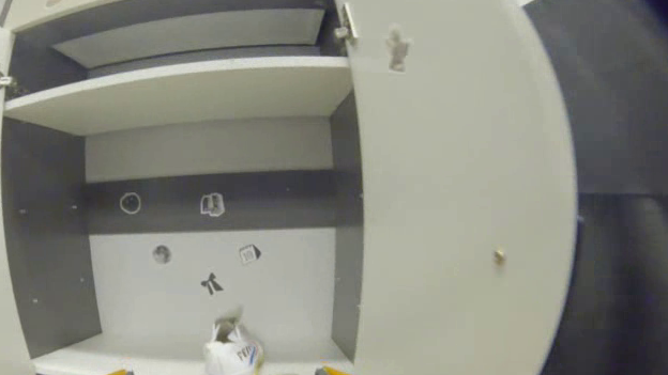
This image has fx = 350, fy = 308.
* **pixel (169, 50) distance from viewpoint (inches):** 23.0
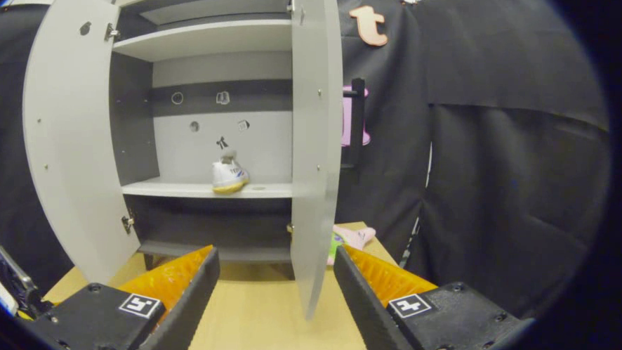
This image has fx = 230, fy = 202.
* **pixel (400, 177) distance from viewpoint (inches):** 44.4
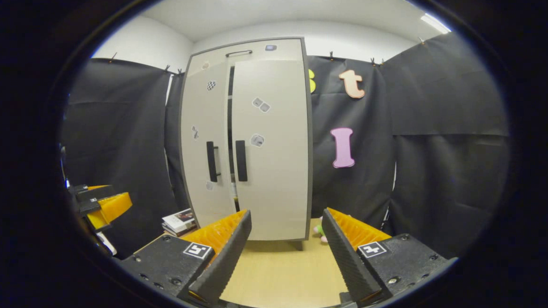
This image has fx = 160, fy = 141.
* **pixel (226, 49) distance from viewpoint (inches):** 18.7
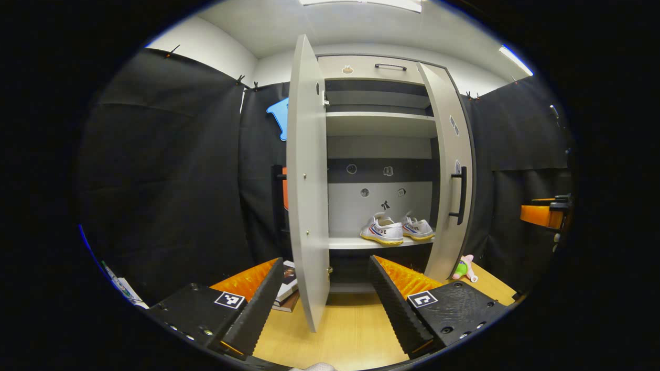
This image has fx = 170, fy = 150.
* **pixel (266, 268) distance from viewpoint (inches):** 4.6
